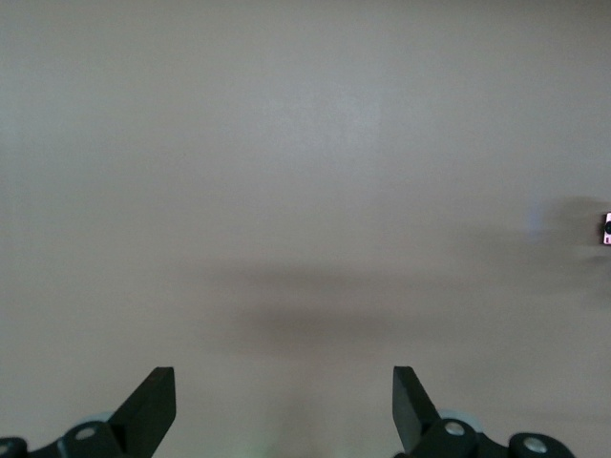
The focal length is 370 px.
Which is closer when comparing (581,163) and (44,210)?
(581,163)

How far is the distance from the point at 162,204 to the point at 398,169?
1.308 feet

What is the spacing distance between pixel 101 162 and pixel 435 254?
0.583m

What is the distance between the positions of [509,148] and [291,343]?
48.0cm

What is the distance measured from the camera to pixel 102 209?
63.7 centimetres

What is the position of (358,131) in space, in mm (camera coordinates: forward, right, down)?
(591, 80, -163)

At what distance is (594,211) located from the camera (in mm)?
583

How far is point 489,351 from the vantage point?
625 mm

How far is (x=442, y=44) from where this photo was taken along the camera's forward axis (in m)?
0.564

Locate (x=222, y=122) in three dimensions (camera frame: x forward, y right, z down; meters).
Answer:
(0.603, -0.140, -0.181)

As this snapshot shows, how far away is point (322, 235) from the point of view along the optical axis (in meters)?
0.619

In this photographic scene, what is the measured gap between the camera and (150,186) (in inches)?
24.66

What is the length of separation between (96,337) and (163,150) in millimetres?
364

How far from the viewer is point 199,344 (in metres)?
0.660

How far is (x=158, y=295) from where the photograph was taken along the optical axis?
2.143 feet

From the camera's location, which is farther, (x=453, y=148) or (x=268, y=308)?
(x=268, y=308)

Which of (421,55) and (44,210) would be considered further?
(44,210)
